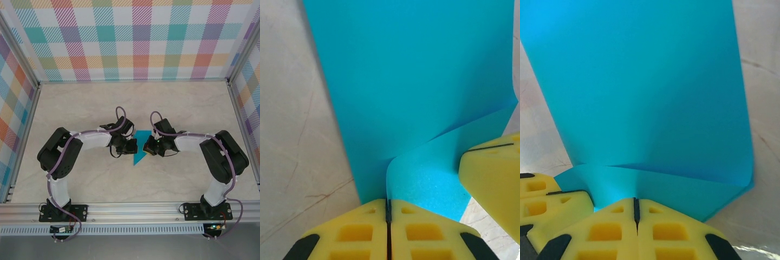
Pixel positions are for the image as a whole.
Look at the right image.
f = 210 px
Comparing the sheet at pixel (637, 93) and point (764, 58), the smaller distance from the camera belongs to point (764, 58).
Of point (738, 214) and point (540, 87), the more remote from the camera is point (540, 87).
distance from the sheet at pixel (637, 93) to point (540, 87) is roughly 6.9 cm
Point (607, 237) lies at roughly 7.2 cm from the camera.
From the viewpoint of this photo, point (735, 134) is 6.3 cm away.
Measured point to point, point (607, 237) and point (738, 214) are 4.5 cm apart.
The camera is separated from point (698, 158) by 7.3 cm.
